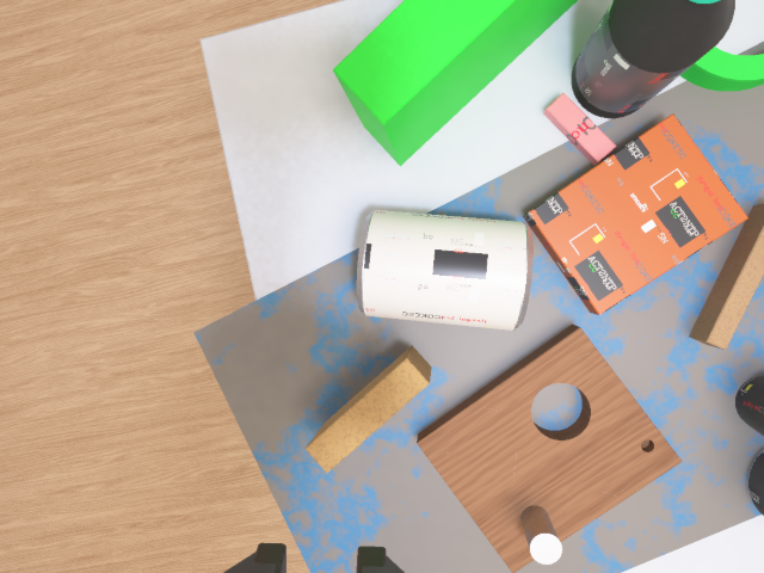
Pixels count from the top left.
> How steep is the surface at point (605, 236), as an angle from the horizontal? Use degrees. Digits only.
0
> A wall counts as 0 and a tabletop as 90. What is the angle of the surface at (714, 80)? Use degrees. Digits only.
1
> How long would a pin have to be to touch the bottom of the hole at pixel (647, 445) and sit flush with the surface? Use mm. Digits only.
10
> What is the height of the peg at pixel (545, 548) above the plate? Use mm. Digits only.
42
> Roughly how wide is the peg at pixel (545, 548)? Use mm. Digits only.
20
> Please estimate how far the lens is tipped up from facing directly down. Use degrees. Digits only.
6
